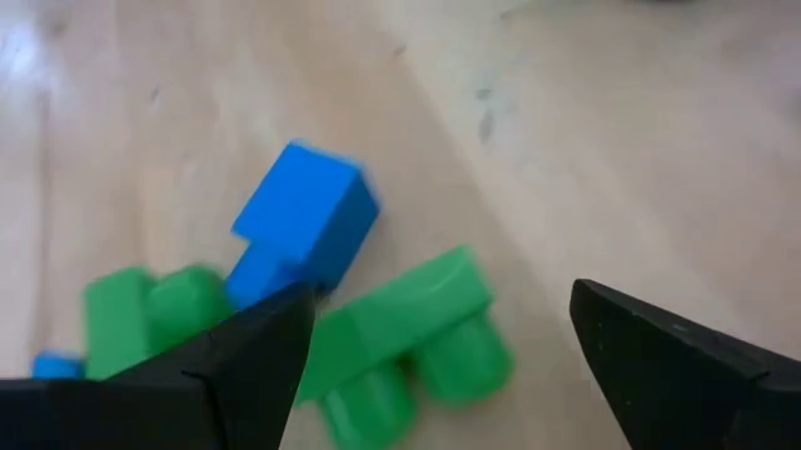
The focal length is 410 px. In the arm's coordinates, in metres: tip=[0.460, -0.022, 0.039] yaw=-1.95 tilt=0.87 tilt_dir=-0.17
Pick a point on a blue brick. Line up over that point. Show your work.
Blue brick: pixel (307, 218)
Where the gripper would land: (441, 297)
Offset right in the image ≈ -0.036 m
Offset up in the image ≈ 0.022 m
Image right, in the arm's axes = (cos(yaw), sin(yaw)) = (cos(-1.95), sin(-1.95)) = (-0.370, -0.929)
Image up, in the arm's axes = (-sin(yaw), cos(yaw)) = (0.929, -0.370)
Move = offset right * image right + offset up * image up = -0.036 * (-0.370, -0.929) + 0.022 * (0.929, -0.370) = (0.034, 0.025) m
New position = tip + move = (0.460, -0.022) + (0.034, 0.025) = (0.494, 0.003) m
Length of the move = sqrt(0.034^2 + 0.025^2) = 0.042 m
Lined up already (within 0.02 m)? 0.042 >= 0.02, so no
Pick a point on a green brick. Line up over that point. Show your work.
Green brick: pixel (419, 328)
Where the gripper would land: (441, 297)
Offset right in the image ≈ -0.005 m
Offset up in the image ≈ -0.009 m
Image right, in the arm's axes = (cos(yaw), sin(yaw)) = (cos(-1.95), sin(-1.95)) = (-0.370, -0.929)
Image up, in the arm's axes = (-sin(yaw), cos(yaw)) = (0.929, -0.370)
Move = offset right * image right + offset up * image up = -0.005 * (-0.370, -0.929) + (-0.009) * (0.929, -0.370) = (-0.007, 0.008) m
New position = tip + move = (0.460, -0.022) + (-0.007, 0.008) = (0.453, -0.014) m
Length of the move = sqrt((-0.007)^2 + 0.008^2) = 0.011 m
Lined up already (within 0.02 m)? 0.011 < 0.02, so yes
